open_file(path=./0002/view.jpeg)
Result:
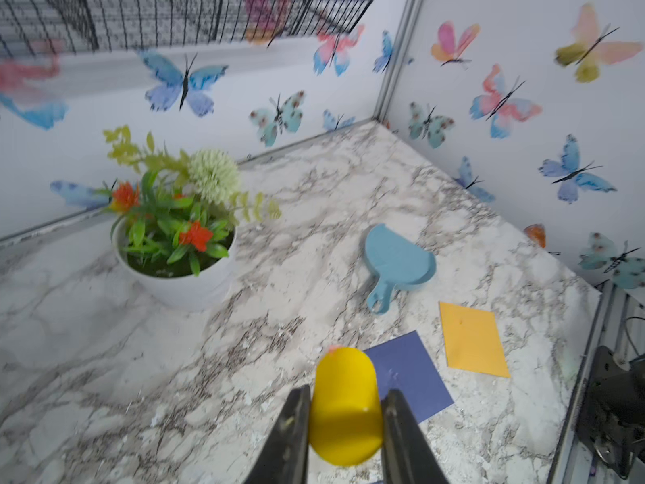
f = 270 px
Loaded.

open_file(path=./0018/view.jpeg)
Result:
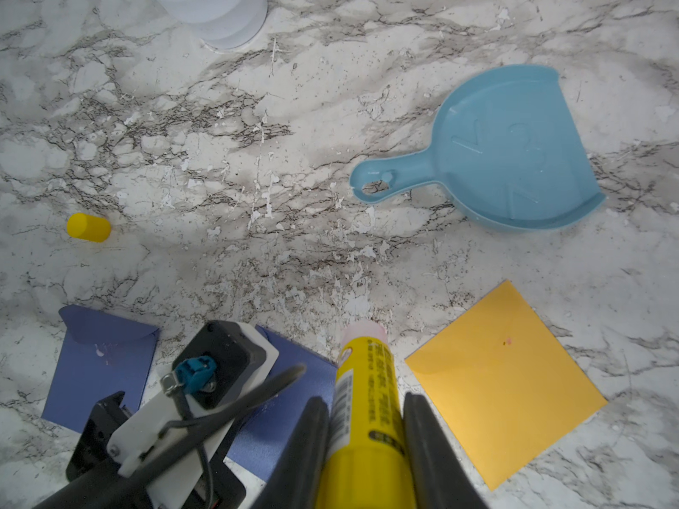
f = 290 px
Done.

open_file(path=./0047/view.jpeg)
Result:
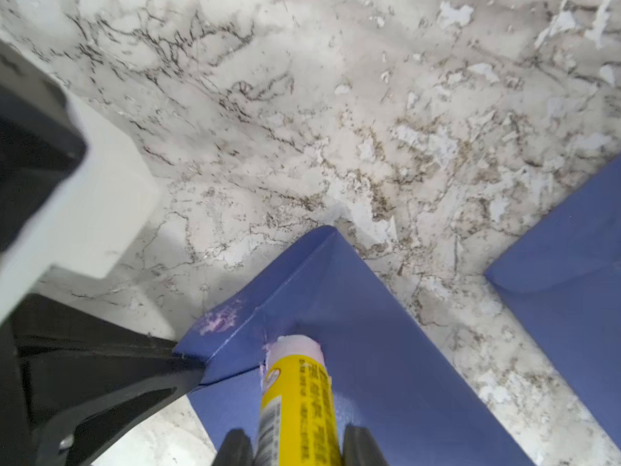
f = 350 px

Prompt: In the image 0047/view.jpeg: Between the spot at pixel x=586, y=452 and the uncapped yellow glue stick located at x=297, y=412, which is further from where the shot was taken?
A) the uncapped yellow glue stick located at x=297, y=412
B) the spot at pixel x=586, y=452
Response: B)

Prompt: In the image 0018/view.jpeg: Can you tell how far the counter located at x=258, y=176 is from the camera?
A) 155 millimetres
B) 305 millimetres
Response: B)

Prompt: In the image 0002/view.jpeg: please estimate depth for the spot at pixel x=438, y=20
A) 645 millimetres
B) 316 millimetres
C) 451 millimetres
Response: A)

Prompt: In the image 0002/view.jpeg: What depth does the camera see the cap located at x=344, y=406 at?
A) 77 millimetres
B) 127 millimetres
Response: A)

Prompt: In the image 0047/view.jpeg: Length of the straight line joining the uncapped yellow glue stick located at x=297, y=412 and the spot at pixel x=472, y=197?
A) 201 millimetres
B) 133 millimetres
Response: B)

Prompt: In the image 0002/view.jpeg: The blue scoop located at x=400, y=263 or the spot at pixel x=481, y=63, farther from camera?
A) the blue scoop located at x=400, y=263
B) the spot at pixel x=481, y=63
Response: B)

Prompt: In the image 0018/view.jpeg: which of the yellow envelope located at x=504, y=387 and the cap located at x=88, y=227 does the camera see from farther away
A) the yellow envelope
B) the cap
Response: B)

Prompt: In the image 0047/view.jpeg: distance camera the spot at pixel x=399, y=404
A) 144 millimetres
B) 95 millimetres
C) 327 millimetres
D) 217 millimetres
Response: A)

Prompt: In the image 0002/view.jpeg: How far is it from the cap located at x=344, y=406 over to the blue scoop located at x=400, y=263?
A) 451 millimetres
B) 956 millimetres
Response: A)

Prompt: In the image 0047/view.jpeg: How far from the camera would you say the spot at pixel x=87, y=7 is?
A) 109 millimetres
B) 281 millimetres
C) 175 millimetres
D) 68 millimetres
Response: C)

